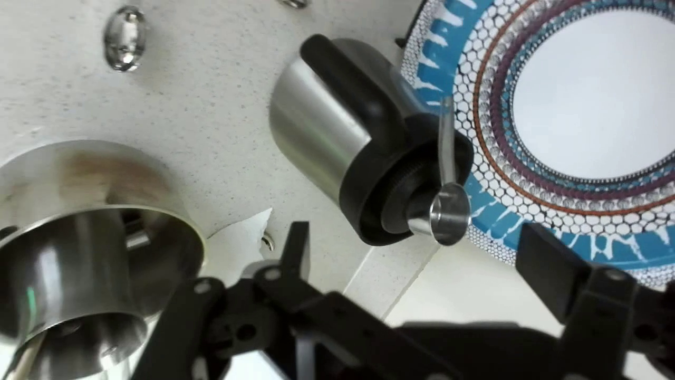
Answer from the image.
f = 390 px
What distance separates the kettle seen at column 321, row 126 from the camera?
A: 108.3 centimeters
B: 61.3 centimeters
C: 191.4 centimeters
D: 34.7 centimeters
D: 34.7 centimeters
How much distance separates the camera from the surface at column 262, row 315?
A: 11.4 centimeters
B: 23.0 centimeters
A: 11.4 centimeters
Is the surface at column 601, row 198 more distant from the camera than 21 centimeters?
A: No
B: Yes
B: Yes
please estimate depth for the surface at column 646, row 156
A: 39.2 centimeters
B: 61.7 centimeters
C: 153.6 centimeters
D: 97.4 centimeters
A: 39.2 centimeters
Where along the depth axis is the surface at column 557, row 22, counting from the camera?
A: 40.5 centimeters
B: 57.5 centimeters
A: 40.5 centimeters
